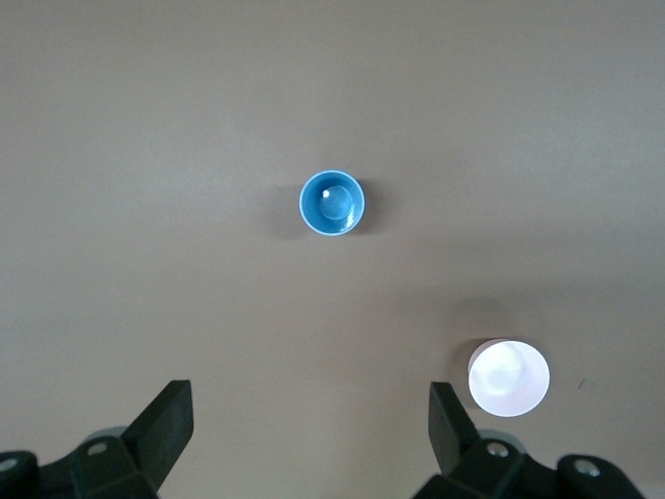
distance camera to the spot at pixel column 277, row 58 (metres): 0.59
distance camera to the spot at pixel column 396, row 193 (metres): 0.61
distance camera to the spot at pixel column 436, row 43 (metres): 0.58
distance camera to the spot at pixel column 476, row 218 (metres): 0.61
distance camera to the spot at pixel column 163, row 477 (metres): 0.13
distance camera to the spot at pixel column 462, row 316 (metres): 0.63
